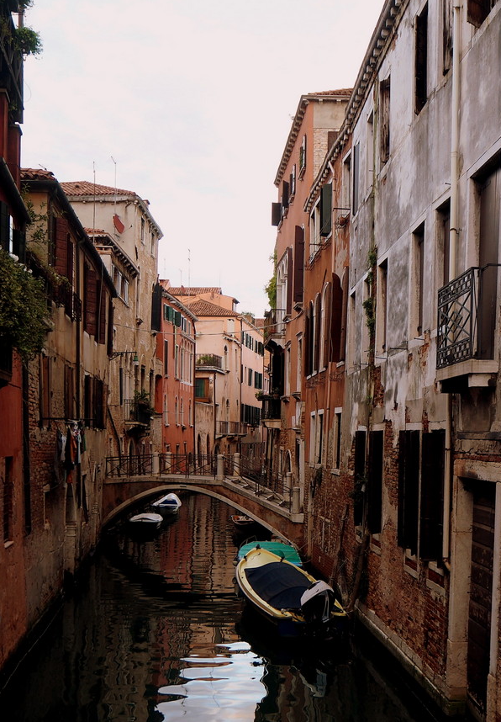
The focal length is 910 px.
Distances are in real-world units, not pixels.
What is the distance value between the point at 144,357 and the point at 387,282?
73.7 feet

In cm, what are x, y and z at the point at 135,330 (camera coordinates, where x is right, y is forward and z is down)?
(-410, 3233, -109)

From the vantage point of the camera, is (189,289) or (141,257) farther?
(189,289)

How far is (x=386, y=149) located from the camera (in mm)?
13434

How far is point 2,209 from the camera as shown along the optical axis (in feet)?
34.1

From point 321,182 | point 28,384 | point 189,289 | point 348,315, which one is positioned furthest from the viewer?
point 189,289

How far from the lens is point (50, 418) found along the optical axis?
1509 cm

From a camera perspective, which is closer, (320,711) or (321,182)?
(320,711)

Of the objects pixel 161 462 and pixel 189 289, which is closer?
pixel 161 462

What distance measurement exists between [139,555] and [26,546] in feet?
39.0

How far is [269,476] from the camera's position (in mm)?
23964

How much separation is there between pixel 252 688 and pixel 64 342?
26.6ft

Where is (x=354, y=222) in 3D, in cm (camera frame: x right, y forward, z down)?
(185, 1629, -247)

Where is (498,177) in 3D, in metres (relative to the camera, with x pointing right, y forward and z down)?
(2.21, 8.16, -1.63)

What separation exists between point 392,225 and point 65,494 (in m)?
8.83

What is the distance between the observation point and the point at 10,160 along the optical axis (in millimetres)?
11380

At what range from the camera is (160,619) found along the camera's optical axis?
16173 millimetres

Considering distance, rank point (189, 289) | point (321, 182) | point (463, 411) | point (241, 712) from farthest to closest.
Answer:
point (189, 289) → point (321, 182) → point (241, 712) → point (463, 411)

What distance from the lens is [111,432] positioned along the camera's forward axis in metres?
27.2

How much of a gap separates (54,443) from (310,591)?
5429 millimetres

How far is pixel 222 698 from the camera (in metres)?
11.1

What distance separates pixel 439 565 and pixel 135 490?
17.0 meters

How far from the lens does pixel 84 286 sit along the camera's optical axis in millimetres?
20261
